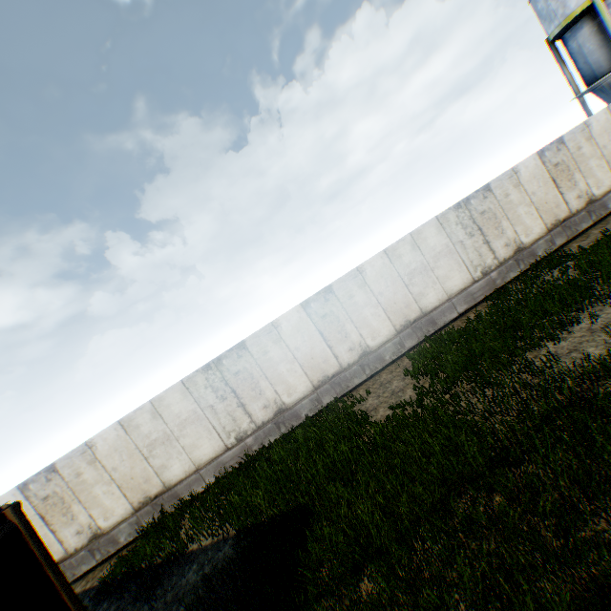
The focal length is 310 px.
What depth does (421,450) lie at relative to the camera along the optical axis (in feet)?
20.4

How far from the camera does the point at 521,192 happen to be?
11.9m

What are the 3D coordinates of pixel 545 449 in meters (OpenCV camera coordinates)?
(3.67, 2.20, 4.67)

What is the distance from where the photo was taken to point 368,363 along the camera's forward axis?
11.2 m

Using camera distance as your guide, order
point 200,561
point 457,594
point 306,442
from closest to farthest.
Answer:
point 457,594 < point 200,561 < point 306,442

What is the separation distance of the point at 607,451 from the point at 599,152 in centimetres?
1389

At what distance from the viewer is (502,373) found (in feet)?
23.8

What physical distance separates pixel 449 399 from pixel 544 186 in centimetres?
1017

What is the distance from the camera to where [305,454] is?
8484mm

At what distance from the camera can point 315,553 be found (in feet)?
17.8

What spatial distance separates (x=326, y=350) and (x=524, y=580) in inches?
319

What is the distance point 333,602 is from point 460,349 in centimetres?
671

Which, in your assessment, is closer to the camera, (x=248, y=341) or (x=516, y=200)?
(x=248, y=341)

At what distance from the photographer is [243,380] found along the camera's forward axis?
1077 centimetres

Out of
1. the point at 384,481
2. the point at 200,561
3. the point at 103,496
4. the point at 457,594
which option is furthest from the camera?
the point at 103,496

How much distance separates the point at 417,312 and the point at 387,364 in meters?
2.28

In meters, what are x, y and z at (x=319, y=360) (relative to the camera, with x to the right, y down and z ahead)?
(0.50, 1.99, 11.06)

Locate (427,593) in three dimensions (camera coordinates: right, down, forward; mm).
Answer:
(1556, 3679, 3904)

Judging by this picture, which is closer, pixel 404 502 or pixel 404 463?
pixel 404 502

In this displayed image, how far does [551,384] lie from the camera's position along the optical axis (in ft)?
18.6

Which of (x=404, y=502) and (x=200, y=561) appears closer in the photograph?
(x=404, y=502)

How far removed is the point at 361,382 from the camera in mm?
11609

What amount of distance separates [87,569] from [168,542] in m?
4.18
